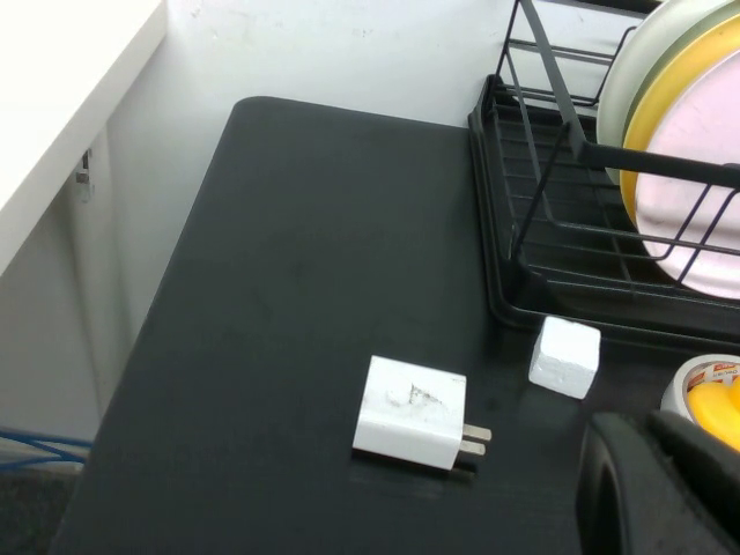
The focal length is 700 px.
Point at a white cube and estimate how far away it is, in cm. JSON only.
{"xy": [563, 357], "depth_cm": 41.0}
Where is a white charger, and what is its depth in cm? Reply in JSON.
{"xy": [412, 414], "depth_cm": 35.2}
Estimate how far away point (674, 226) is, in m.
0.487
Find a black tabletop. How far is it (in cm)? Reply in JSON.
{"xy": [301, 278], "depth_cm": 47.2}
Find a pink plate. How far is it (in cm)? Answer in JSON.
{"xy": [692, 139], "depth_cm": 46.2}
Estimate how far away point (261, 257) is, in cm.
48.3
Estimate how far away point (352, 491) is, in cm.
34.2
